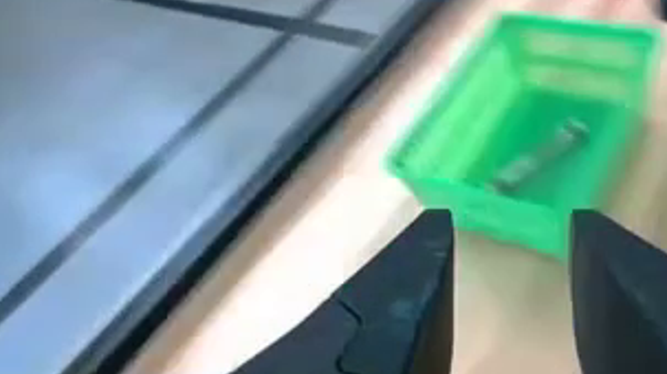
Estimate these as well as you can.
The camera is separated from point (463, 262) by 40.5 cm.
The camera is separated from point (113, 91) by 249.1 cm.
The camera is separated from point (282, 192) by 49.8 cm.
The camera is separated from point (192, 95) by 230.8 cm.
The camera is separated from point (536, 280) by 37.9 cm.
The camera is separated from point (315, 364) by 6.4 cm.
